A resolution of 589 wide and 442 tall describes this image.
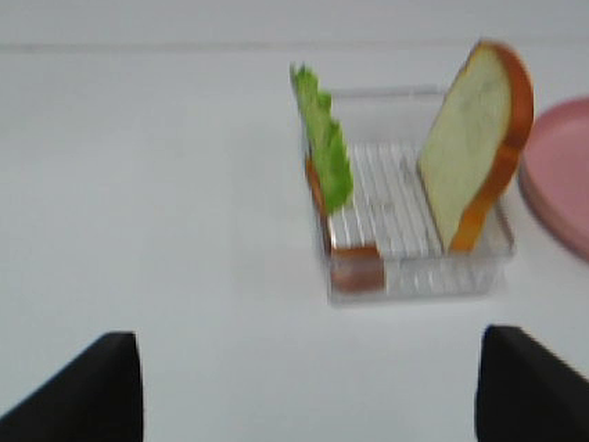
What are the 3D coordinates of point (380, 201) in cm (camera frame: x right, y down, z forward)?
(7.1, -1.6, 56.5)

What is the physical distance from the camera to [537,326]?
1.583 feet

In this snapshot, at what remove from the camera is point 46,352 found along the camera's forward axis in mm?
456

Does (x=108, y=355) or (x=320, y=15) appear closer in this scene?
(x=108, y=355)

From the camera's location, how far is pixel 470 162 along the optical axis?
19.42 inches

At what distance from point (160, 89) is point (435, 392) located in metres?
0.396

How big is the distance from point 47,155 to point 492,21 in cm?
50.8

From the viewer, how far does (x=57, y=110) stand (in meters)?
0.638

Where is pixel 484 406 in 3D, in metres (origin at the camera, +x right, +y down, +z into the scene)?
(0.032, 0.031, 0.117)

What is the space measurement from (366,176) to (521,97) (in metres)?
0.171

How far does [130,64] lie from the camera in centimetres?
69.6

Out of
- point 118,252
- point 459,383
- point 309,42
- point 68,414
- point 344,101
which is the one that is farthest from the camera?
point 309,42

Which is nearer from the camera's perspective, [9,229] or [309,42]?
[9,229]

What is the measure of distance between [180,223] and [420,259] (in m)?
0.193

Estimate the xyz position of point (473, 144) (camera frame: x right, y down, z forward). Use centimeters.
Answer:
(12.9, -5.5, 49.1)

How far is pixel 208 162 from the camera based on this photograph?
0.593m

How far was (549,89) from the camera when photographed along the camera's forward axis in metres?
0.684

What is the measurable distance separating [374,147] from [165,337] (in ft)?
0.859

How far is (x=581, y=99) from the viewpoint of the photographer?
622 mm

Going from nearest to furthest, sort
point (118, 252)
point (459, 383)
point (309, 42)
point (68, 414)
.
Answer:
point (68, 414) → point (459, 383) → point (118, 252) → point (309, 42)

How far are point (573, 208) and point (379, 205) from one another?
0.517 feet

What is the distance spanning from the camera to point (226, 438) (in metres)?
0.418

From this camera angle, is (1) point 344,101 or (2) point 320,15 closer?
(1) point 344,101
